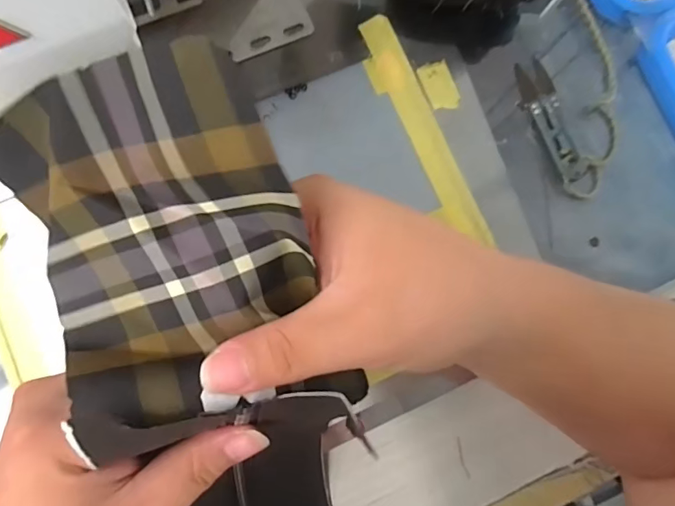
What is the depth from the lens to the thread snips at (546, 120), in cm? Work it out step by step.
Edge pixels: (522, 65), (569, 182)
True size across the line of sight ≈ 10.0 cm
Size in pixels = sqrt((569 - 522)^2 + (182 - 65)^2) = 126 px
Focal length ≈ 460 px
Distance from the camera = focal length * true size / size in pixels = 460 * 10.0 / 126 = 36.5 cm
